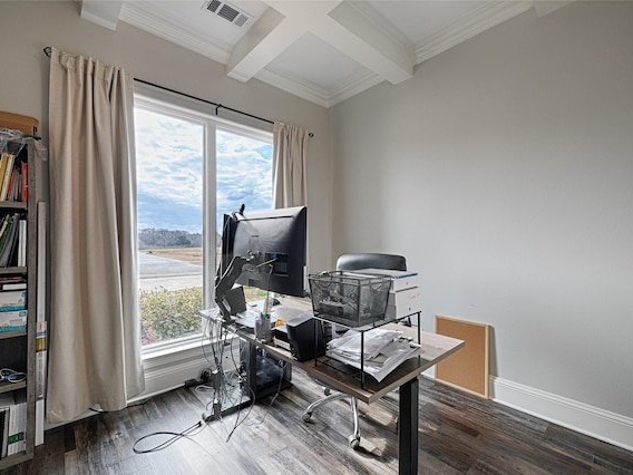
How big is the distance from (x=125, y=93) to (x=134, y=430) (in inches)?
84.9

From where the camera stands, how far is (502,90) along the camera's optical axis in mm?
2142

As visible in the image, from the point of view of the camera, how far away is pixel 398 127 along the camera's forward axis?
2.74 meters

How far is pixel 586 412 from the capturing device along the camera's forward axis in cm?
181

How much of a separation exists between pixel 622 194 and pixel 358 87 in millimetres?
2254

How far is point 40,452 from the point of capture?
1.54 meters

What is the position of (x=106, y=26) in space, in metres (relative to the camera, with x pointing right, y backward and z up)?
(-1.42, -1.93, 1.42)

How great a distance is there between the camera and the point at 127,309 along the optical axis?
6.26 feet

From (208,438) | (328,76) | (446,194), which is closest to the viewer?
(208,438)

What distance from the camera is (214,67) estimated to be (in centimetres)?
245

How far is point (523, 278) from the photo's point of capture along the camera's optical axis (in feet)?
6.73

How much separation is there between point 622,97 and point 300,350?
226 centimetres

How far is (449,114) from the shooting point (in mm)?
2405

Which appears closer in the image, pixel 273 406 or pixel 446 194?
pixel 273 406

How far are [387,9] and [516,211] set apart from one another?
1.69 m

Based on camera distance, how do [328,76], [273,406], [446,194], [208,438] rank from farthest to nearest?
[328,76] > [446,194] > [273,406] > [208,438]

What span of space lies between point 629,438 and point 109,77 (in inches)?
149

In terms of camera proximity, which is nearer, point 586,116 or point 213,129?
point 586,116

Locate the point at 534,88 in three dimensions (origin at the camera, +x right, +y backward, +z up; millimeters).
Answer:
(1451, -2004, 994)

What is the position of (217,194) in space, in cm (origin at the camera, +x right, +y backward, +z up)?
(-87, -255, 38)

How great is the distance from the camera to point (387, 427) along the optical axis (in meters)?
1.80

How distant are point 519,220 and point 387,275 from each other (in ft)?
4.82

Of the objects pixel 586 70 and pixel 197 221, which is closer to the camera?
pixel 586 70
